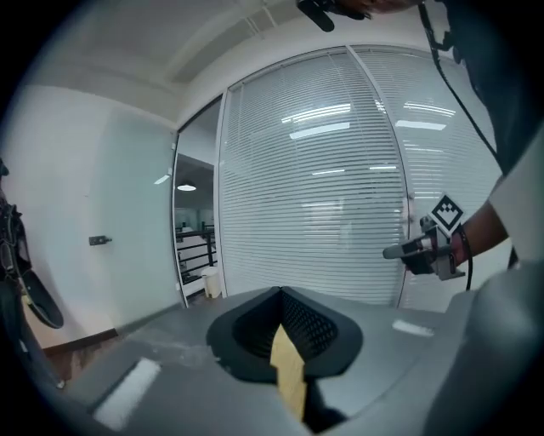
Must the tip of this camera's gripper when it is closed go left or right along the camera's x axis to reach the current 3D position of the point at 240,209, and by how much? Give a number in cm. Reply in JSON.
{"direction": "left", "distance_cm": 23.1}

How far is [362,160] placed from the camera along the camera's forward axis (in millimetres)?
534

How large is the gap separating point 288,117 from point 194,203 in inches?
137.75

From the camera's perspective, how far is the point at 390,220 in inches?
19.08

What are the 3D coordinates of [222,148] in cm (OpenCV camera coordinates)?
(-40.7, -55.2, 89.7)

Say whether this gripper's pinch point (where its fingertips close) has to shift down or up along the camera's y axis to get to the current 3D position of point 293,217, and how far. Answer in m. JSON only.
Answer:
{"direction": "up", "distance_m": 0.059}

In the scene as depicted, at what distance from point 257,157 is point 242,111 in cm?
48.1

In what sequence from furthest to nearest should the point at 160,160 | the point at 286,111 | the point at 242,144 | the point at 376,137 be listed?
1. the point at 160,160
2. the point at 242,144
3. the point at 286,111
4. the point at 376,137

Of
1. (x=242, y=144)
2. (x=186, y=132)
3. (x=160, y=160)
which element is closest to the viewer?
(x=242, y=144)

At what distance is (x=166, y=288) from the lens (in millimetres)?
1180

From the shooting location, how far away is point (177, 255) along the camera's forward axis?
4.535ft

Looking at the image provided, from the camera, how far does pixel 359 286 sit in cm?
53.6

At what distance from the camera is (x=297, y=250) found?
67.5cm

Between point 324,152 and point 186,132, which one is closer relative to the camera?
point 324,152

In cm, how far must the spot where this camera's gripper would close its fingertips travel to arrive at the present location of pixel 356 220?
59.4

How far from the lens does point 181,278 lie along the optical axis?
1387 mm

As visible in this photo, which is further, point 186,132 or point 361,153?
point 186,132

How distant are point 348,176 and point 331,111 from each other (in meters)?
0.409

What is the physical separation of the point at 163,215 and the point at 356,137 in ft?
6.381

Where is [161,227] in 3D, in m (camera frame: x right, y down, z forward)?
(-1.337, 0.108, 1.231)

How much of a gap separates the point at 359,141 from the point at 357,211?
1.200ft

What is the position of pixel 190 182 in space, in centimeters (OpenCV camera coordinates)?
(-212.5, -92.2, 288.3)

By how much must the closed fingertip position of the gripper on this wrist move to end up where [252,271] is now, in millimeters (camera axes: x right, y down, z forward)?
(-145, 286, 679)

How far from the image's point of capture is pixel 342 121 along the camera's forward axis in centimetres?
55.6

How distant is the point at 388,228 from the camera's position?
48.9cm

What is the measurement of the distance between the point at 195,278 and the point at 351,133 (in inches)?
106.10

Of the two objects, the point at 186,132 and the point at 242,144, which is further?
the point at 186,132
